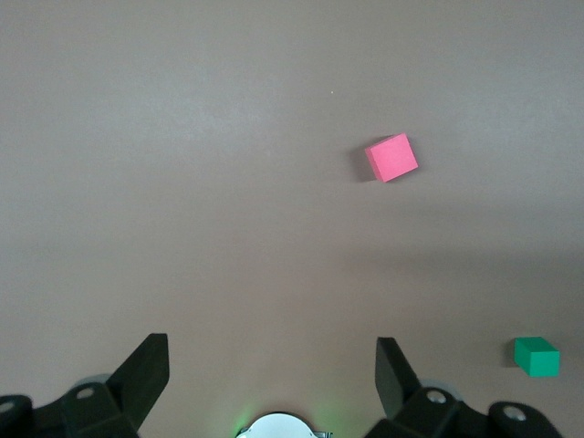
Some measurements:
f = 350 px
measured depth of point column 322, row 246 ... 65.7 centimetres.
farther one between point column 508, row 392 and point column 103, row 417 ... Point column 508, row 392.
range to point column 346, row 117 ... 61.1 centimetres.
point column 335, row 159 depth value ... 62.6 centimetres.
